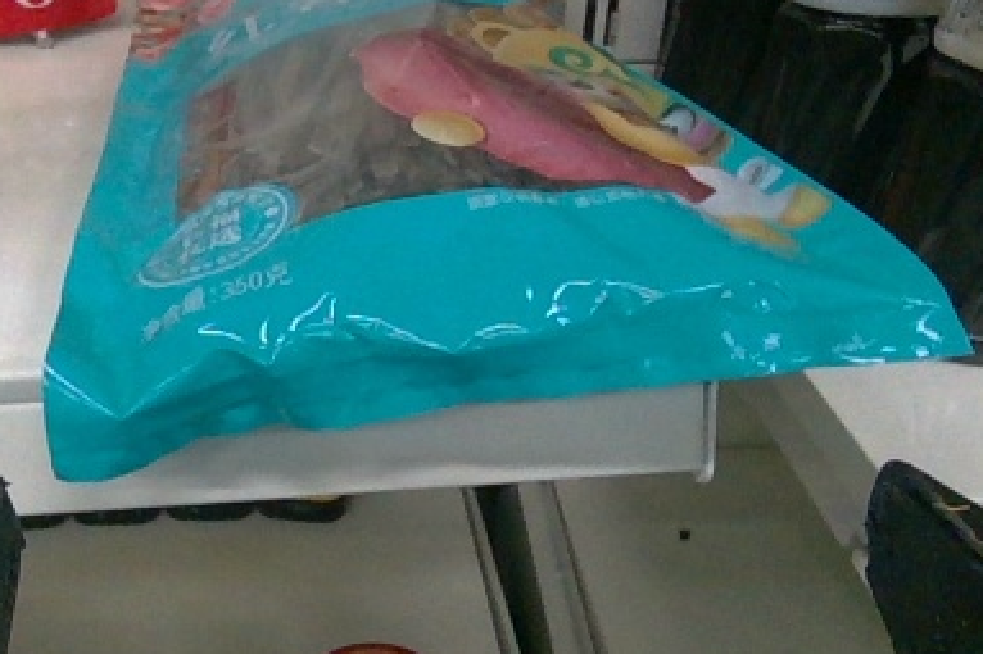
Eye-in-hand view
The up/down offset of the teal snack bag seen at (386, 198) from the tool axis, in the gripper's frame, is 4 centimetres down.
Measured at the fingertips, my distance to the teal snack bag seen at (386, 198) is 16 centimetres.
